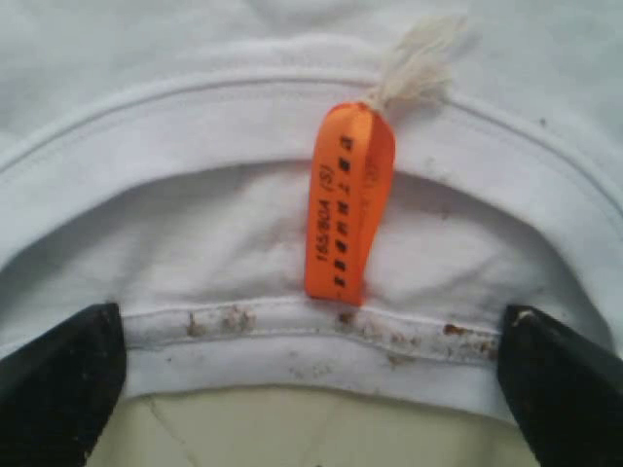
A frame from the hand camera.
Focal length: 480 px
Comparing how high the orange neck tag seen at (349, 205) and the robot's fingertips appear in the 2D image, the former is higher.
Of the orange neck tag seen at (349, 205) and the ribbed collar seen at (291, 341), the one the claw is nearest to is the ribbed collar.
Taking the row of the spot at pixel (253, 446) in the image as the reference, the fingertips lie above it.
